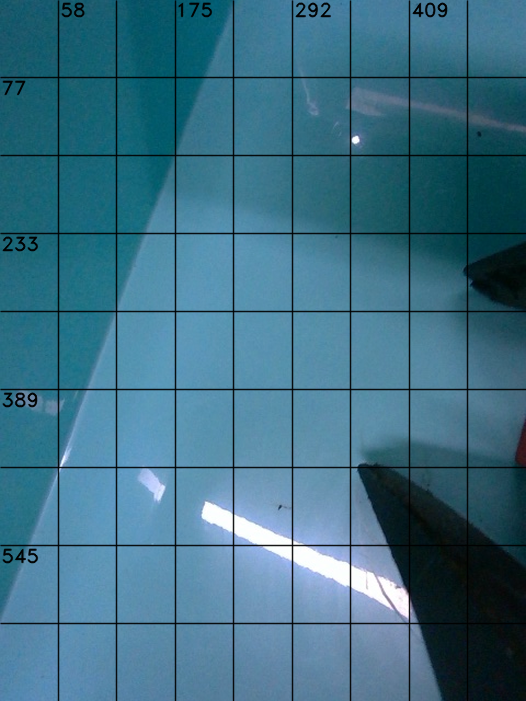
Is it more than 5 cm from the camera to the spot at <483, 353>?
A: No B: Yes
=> B
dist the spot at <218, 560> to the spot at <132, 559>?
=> 2.3 cm
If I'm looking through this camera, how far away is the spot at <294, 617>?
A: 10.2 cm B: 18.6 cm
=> A
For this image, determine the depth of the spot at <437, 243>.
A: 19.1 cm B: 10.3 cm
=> B
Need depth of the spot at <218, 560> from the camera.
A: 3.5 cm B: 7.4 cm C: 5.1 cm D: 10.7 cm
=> D
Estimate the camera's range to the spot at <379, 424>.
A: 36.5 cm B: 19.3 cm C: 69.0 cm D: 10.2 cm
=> D
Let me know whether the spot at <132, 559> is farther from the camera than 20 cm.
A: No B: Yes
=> A
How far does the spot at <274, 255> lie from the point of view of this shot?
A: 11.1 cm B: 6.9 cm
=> A
